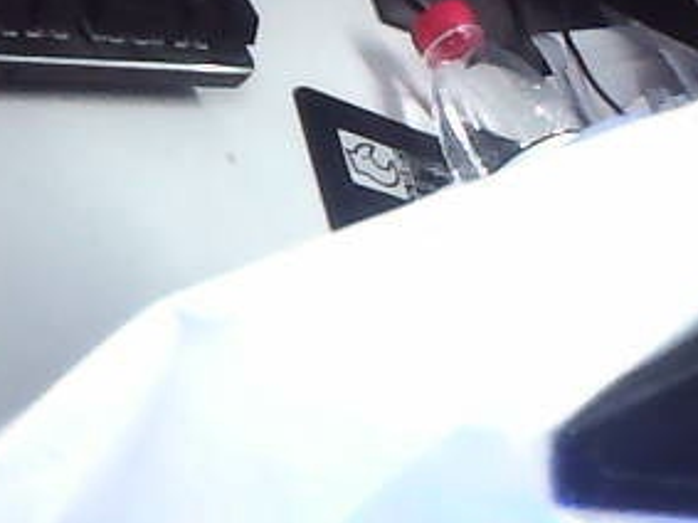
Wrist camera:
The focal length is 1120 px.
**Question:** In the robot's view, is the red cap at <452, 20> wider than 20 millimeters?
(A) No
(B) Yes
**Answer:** (B) Yes

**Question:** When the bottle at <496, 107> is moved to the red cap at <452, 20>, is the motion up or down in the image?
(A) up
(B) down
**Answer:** (A) up

